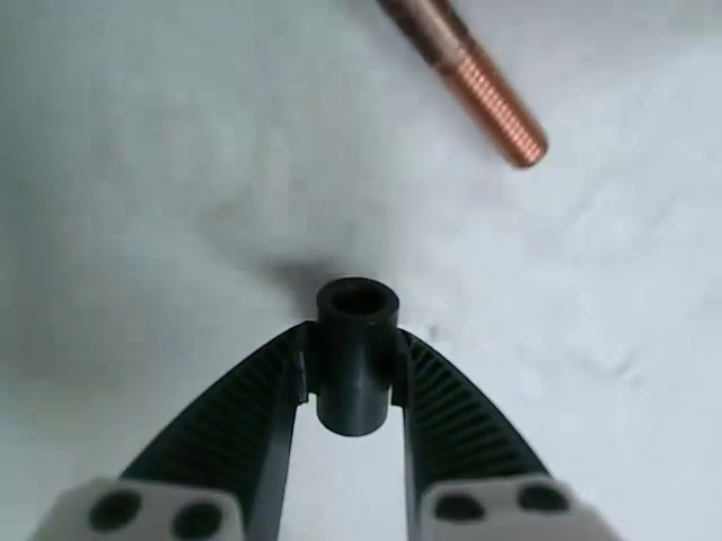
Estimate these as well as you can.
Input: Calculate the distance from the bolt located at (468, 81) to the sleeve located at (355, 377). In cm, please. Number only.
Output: 7.1
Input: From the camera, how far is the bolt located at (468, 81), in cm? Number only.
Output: 10.3
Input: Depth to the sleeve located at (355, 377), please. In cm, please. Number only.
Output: 12.3
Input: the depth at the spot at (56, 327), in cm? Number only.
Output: 14.4
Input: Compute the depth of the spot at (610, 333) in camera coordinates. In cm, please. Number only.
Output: 13.8
